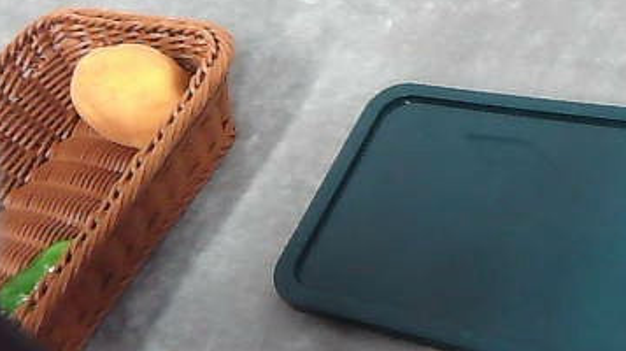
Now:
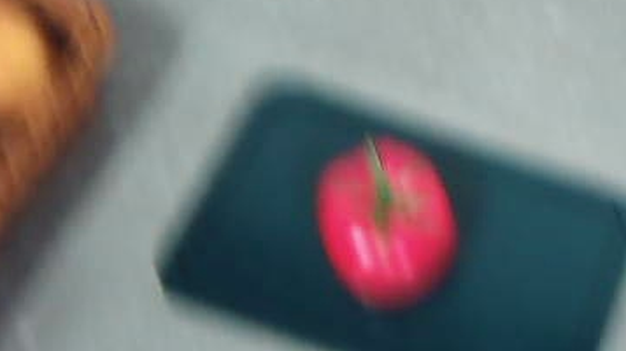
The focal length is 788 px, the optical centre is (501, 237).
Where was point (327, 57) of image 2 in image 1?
[444, 61]
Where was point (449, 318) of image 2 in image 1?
[583, 294]
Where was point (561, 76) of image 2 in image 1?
out of view
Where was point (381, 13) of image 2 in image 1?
[497, 11]
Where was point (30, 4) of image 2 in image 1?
[165, 48]
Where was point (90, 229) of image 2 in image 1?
[220, 253]
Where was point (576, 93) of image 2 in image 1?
out of view
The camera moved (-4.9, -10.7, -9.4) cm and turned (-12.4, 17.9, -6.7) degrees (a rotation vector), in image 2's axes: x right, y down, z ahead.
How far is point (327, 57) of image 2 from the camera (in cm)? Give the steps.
Match in image 1: (444, 61)
Lens distortion: small
Without the rotation = (444, 61) rotated by (12.4, -17.9, 6.7) degrees = (202, -175)
Parallax in y = -175 − 57 = -232 px
Pixels from centre = -175 − 237 = -412 px
Depth = (focal length × move down − pixels from centre × move ahead) ÷ parallax = (788 × (-10.7) − (-412) × (-9.4)) ÷ (-232) = (-8431.6 − 3872.8) ÷ (-232) = -12304.4 ÷ (-232) = 53.0 cm
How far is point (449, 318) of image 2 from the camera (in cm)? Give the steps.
Match in image 1: (583, 294)
Lens distortion: small
Without the rotation = (583, 294) rotated by (12.4, -17.9, 6.7) degrees = (336, 116)
Parallax in y = 116 − 318 = -202 px
Pixels from centre = 116 − 237 = -121 px
Depth = (focal length × move down − pixels from centre × move ahead) ÷ parallax = (788 × (-10.7) − (-121) × (-9.4)) ÷ (-202) = (-8431.6 − 1137.4) ÷ (-202) = -9569 ÷ (-202) = 47.4 cm
